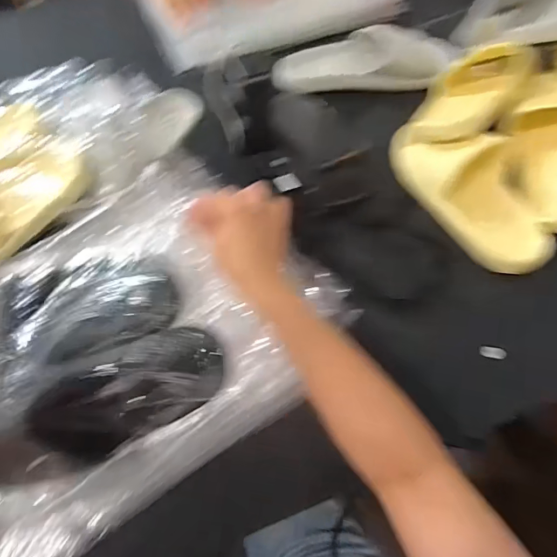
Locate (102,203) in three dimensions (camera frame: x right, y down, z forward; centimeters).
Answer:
(-21.6, -9.2, 49.4)

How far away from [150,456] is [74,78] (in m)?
0.505

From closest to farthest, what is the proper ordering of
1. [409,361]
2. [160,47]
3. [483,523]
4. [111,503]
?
1. [483,523]
2. [111,503]
3. [409,361]
4. [160,47]

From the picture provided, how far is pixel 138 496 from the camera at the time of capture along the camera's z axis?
0.372m

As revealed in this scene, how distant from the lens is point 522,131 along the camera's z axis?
0.575 metres

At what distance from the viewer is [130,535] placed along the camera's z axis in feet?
1.796

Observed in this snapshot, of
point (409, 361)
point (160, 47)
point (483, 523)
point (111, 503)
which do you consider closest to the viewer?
point (483, 523)

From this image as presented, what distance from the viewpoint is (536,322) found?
54.9cm

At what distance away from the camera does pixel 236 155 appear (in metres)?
0.580

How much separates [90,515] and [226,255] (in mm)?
279

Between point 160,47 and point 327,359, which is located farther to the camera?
point 160,47

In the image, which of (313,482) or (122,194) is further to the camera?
(313,482)

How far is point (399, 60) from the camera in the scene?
673mm

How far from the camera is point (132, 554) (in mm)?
541

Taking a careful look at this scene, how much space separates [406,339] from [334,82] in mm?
411

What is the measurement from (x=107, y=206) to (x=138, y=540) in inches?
18.43

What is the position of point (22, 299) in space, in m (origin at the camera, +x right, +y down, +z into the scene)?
(-0.229, 0.018, 0.345)

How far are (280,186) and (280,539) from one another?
1.633 feet

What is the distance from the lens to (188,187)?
533mm

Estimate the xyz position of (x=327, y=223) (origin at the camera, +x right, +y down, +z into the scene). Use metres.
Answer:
(0.059, -0.070, 0.562)

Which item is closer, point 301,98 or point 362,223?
point 362,223

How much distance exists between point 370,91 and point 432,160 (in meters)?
0.168

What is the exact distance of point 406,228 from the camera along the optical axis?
57.9 centimetres
